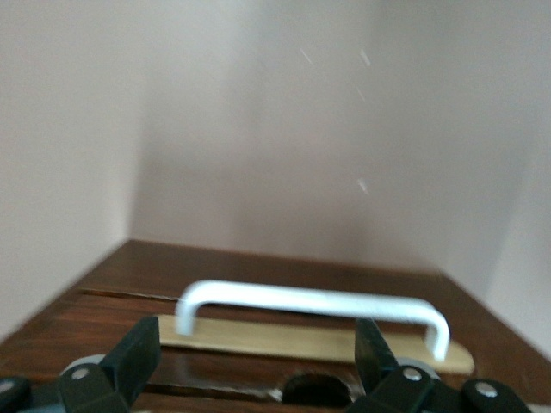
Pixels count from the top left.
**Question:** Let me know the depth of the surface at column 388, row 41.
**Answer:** Close to 0.308 m.

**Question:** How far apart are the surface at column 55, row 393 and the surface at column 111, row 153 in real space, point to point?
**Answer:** Roughly 0.270 m.

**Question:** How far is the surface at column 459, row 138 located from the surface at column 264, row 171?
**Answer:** They're about 0.198 m apart.

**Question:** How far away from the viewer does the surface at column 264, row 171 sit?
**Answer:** The surface at column 264, row 171 sits about 0.335 m away.

